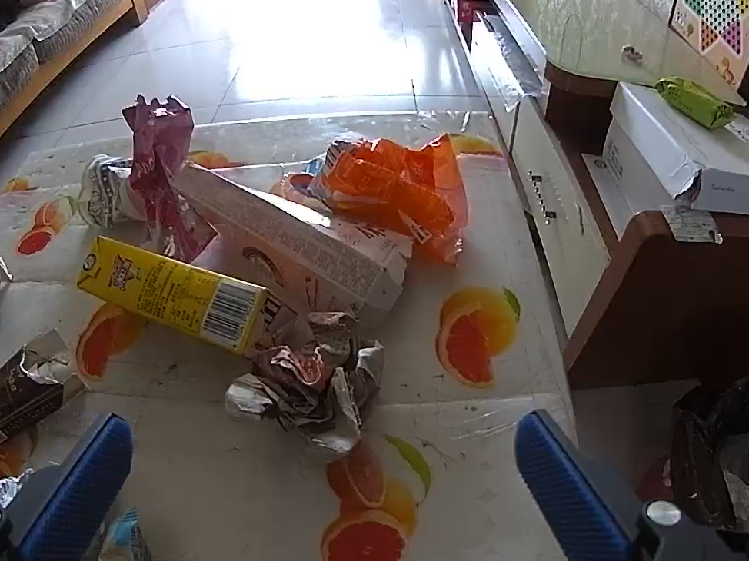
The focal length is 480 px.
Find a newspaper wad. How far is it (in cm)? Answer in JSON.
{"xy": [317, 387], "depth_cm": 21.7}
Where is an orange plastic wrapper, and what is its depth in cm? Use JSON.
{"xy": [381, 182], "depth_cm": 29.7}
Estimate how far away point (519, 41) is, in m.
0.796
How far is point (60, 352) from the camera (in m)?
0.288
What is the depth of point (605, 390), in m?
0.665
